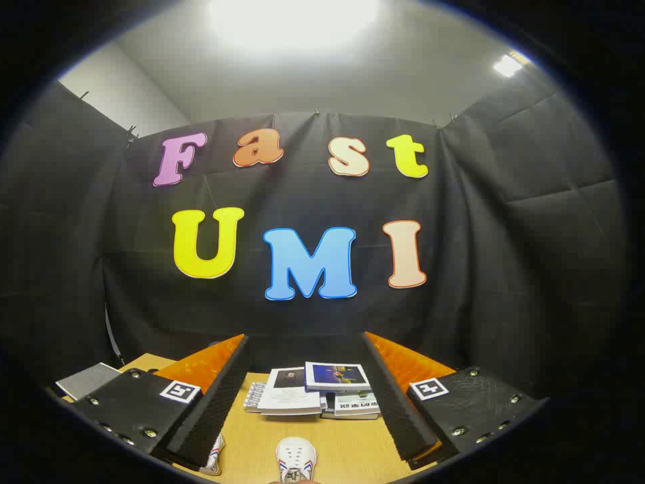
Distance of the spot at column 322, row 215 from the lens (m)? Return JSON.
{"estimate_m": 0.869}

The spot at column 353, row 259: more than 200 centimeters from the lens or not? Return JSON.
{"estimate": false}

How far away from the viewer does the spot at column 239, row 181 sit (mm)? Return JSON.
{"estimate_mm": 879}

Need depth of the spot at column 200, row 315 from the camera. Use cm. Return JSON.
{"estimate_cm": 73.7}

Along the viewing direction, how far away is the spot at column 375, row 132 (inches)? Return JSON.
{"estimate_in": 40.2}

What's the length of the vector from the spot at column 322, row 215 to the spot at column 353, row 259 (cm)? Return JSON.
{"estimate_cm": 23.2}

